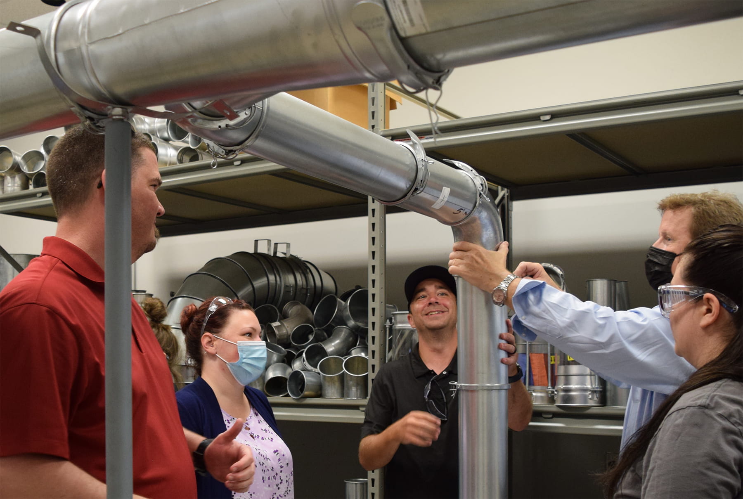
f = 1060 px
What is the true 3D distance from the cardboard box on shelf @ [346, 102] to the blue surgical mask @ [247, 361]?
Approx. 0.95m.
